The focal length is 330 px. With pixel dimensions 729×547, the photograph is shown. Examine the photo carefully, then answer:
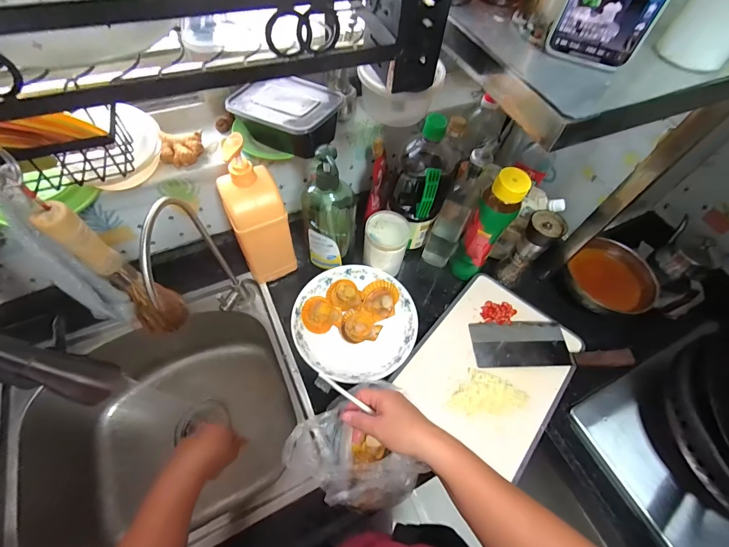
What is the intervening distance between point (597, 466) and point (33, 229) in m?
0.791

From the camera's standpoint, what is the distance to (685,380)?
49.6cm

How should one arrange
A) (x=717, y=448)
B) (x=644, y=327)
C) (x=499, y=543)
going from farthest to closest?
(x=644, y=327) → (x=717, y=448) → (x=499, y=543)

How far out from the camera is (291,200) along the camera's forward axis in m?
0.665

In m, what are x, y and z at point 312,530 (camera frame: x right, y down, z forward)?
(-0.077, 0.376, 0.481)

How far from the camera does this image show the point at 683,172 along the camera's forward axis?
2.282 ft

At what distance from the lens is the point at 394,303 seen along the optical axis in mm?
628

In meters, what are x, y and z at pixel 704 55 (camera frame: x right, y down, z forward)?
(0.313, -0.200, 0.302)

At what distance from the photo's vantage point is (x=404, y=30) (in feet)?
0.970

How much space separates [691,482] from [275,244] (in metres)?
0.751

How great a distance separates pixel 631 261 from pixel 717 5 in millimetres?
498

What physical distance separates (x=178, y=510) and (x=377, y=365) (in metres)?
0.329

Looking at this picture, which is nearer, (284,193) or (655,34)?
(655,34)

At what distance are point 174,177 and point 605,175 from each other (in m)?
0.744

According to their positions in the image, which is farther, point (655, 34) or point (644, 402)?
point (644, 402)

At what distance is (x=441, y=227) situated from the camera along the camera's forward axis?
683 millimetres

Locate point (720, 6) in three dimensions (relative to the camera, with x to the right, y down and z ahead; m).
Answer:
(0.300, -0.225, 0.278)

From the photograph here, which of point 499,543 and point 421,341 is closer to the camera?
point 499,543

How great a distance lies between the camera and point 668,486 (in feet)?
1.716

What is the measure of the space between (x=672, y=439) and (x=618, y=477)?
100 millimetres

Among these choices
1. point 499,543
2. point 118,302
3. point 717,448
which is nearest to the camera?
point 499,543

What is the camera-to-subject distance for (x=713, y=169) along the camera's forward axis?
2.177 feet

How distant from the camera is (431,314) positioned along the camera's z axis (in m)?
0.642
